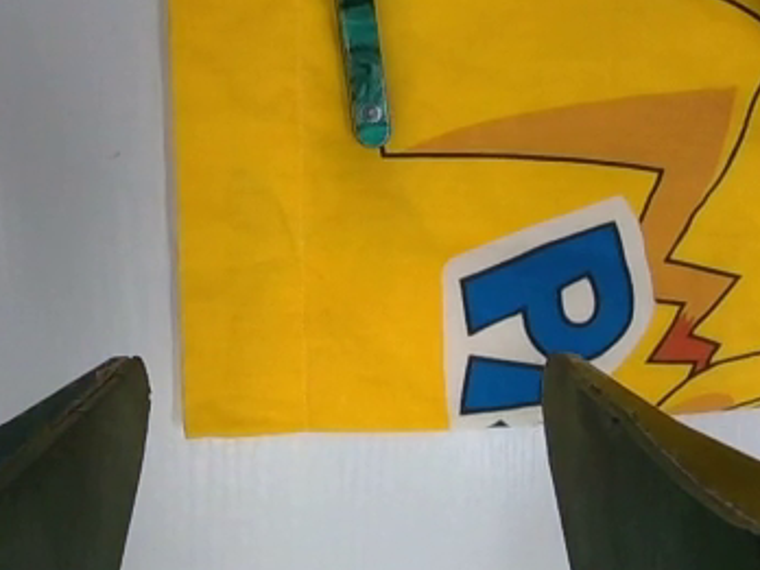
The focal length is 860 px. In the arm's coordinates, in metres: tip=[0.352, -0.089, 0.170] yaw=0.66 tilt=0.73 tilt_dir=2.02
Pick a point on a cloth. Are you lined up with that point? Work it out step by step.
Cloth: at (623, 180)
Spot straight below the gripper: (268, 253)
Gap right in the image ≈ 0.130 m
Gap up in the image ≈ 0.023 m
Image right, in the arm's axes = (cos(yaw), sin(yaw)) = (cos(0.66), sin(0.66)) = (0.790, 0.613)
Image up, in the arm's axes = (-sin(yaw), cos(yaw)) = (-0.613, 0.790)
Move = gap right × image right + gap up × image up = 0.130 × (0.790, 0.613) + 0.023 × (-0.613, 0.790) = (0.089, 0.098) m
Goal = tip + move = (0.352, -0.089) + (0.089, 0.098) = (0.441, 0.009) m
Length of the move = √(0.089² + 0.098²) = 0.132 m
Lined up (within 0.02 m)? 0.132 ≥ 0.02, so no
